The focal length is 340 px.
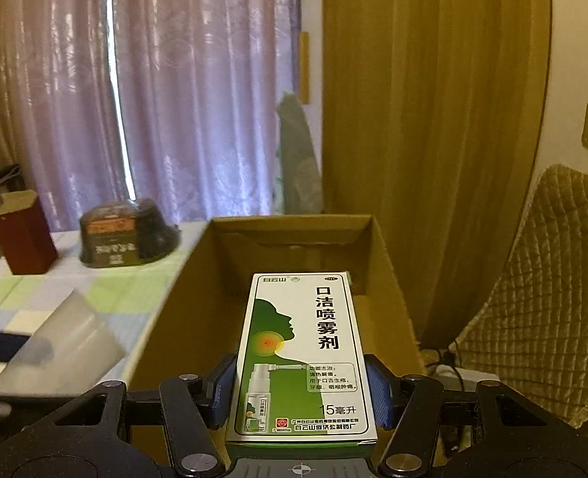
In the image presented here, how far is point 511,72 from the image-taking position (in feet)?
1.847

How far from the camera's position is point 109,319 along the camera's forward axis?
0.460 meters

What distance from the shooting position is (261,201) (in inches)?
62.64

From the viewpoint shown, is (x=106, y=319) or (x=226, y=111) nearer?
(x=106, y=319)

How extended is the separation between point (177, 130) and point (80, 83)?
535mm

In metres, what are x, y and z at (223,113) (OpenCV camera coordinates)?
(-0.296, -0.538, 1.399)

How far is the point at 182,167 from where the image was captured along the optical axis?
1507 millimetres

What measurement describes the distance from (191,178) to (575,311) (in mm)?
1504

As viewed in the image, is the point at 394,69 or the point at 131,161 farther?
the point at 131,161

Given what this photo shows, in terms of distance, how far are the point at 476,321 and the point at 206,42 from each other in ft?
4.551

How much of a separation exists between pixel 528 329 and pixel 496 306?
0.128 meters

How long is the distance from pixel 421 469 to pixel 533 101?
0.811 meters

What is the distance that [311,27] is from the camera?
2.601 feet

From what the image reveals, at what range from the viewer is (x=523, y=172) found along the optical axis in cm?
67.3

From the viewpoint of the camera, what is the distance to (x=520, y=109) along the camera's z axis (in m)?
0.602

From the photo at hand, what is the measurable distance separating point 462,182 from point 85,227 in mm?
761

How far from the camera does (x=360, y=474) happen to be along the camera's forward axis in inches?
1.98

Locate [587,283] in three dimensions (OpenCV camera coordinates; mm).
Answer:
(494, 57, 432)

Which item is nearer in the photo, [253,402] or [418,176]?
[253,402]

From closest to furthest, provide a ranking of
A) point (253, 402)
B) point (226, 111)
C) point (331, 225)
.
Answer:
point (253, 402) → point (331, 225) → point (226, 111)

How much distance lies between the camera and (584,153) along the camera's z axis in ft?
1.604

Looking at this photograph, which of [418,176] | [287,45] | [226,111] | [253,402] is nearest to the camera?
[253,402]

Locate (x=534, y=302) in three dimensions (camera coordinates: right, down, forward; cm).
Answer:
(48.2, 11.3, 57.3)
